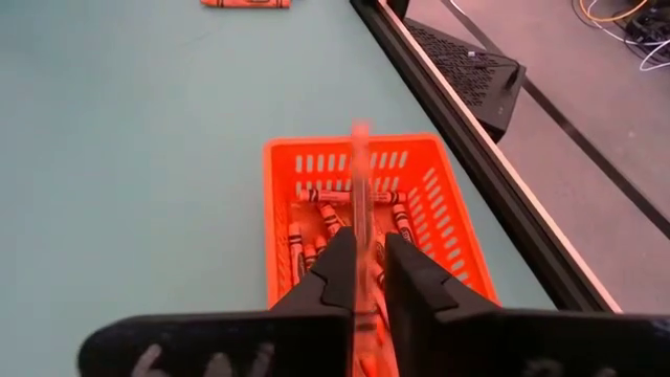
Where does the orange slotted plastic bin seen at (461, 236) sit, left or right, with respect to the gripper? right
How far is it, along the gripper's heading, from the fingertips to the orange slotted plastic bin seen at (461, 236)? [meters] Number only. 0.078
